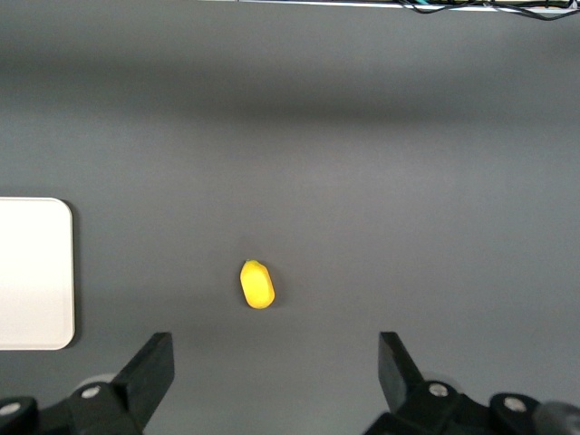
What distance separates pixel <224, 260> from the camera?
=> 59.2 centimetres
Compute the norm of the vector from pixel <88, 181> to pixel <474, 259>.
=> 64.4 centimetres
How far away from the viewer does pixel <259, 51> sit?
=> 57.0 centimetres
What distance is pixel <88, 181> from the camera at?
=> 57.6 centimetres
